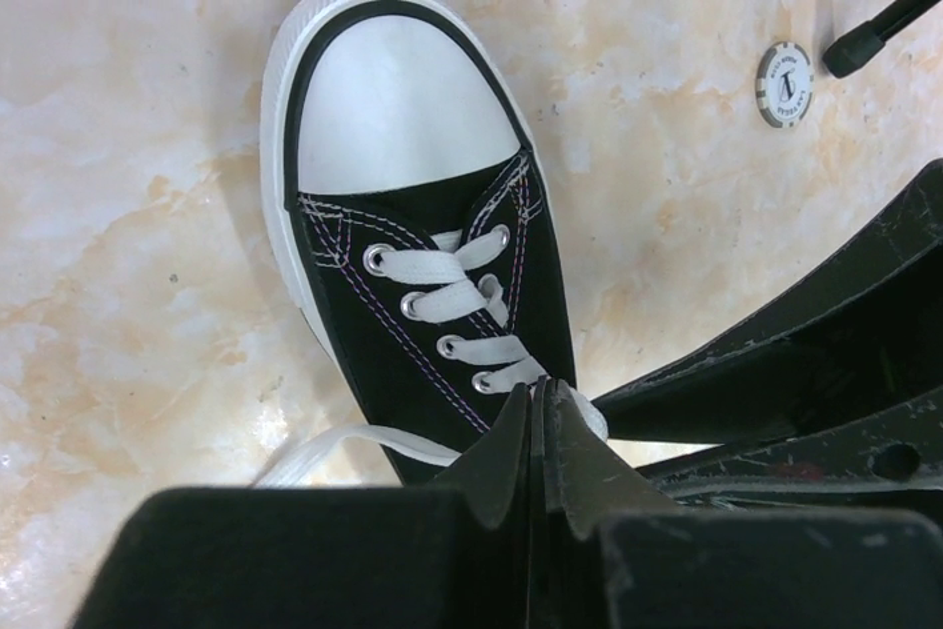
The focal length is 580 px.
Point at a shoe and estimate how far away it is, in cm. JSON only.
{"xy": [405, 193], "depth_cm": 15.9}
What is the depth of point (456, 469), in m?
0.089
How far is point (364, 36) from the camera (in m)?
0.146
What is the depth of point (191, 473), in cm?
18.1
